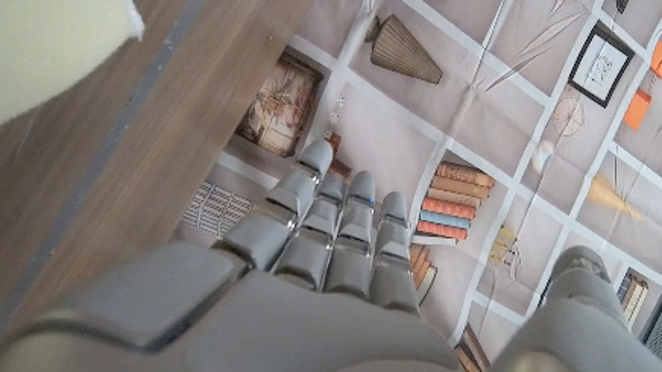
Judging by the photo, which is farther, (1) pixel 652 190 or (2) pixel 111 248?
(1) pixel 652 190

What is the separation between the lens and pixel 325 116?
53.6 centimetres

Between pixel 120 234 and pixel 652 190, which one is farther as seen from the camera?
pixel 652 190

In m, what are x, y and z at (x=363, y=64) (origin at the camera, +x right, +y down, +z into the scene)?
(0.055, -0.174, 0.541)

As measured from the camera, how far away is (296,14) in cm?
48.5

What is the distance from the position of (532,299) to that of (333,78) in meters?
0.514

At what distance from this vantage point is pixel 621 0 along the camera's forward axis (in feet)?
1.800

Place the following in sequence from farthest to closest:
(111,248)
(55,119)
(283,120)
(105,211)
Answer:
(283,120)
(111,248)
(105,211)
(55,119)

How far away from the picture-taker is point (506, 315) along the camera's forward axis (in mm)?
572

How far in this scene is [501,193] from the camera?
561 millimetres

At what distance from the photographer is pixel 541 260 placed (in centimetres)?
57.0

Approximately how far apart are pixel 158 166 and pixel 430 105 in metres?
0.395

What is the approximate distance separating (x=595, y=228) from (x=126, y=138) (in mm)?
727

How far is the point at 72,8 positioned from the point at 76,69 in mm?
25

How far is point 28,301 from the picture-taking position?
0.276 m

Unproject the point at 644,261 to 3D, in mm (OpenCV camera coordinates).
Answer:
(640, 142, 579)

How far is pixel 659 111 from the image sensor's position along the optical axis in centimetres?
56.1
